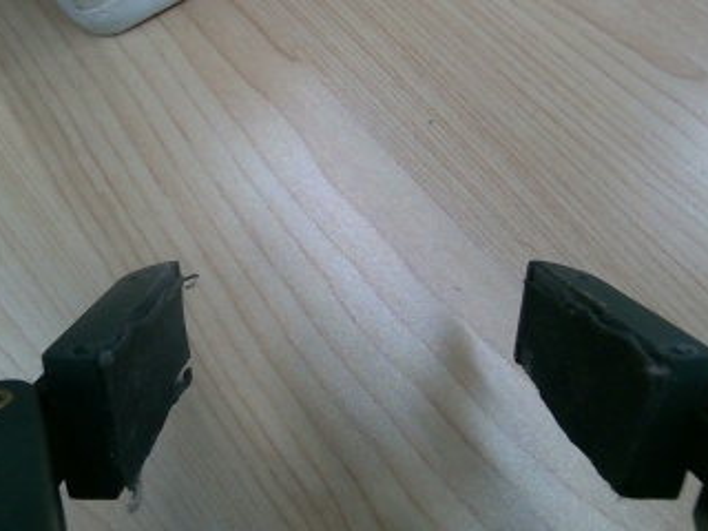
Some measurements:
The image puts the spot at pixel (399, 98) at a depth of 0.156 m.
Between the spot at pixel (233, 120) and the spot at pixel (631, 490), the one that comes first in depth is the spot at pixel (631, 490).
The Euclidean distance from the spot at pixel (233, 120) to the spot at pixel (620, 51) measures 0.131 m.
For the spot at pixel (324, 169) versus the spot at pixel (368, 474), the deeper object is the spot at pixel (324, 169).
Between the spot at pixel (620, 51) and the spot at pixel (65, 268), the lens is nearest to the spot at pixel (65, 268).
